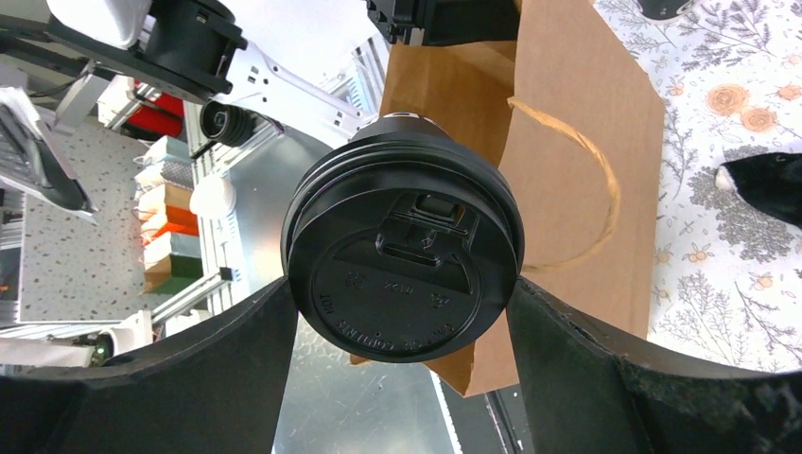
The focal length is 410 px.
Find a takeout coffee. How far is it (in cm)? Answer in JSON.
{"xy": [402, 274], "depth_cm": 13.6}
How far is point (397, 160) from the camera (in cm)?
12.3
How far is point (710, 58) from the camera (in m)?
0.490
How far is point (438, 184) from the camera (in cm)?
11.9
